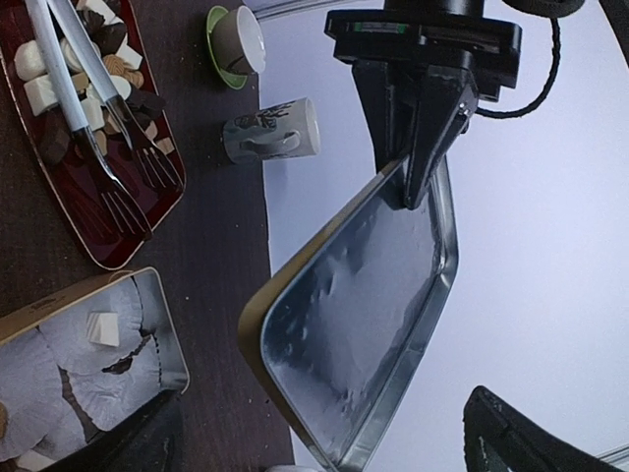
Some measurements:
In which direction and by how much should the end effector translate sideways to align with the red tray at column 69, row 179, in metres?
Left: 0.197 metres
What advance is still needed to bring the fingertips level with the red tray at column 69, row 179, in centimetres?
14.4 centimetres
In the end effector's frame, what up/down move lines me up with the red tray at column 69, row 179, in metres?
Up: 0.042 metres
